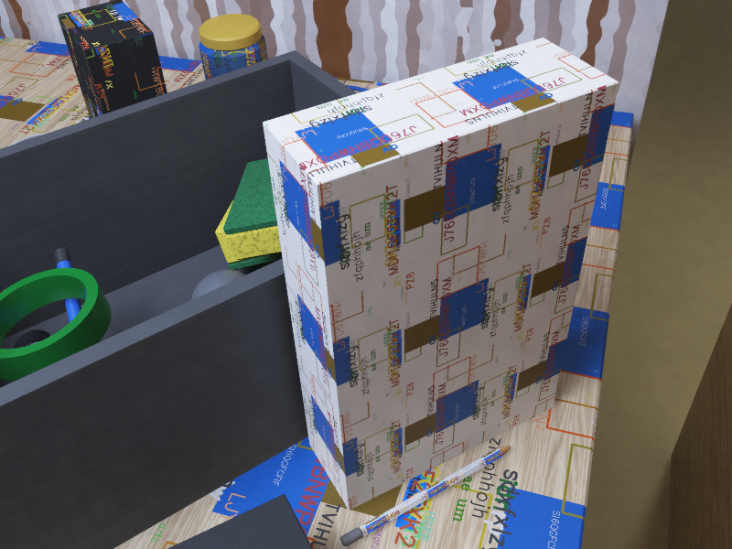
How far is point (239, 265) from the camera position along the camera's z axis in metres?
0.625

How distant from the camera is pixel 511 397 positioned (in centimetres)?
56.0

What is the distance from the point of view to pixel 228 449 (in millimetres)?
541

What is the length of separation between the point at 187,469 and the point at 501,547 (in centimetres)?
22.1

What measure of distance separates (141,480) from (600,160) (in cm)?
35.5

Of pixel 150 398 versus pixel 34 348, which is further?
pixel 34 348

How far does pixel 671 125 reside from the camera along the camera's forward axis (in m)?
2.099

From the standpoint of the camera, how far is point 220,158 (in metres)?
0.706

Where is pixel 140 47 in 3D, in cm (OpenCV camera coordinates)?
(-20.7, -20.9, 70.2)

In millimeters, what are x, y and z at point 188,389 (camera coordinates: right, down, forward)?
(-112, 73, 484)

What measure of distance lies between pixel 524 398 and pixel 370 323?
7.59 inches

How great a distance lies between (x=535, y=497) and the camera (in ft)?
1.787

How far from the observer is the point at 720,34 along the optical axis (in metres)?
2.496

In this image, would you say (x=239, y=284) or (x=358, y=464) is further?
(x=358, y=464)

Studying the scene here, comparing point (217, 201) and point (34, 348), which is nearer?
point (34, 348)

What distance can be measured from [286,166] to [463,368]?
0.196 metres

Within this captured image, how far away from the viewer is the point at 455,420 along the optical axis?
539 millimetres
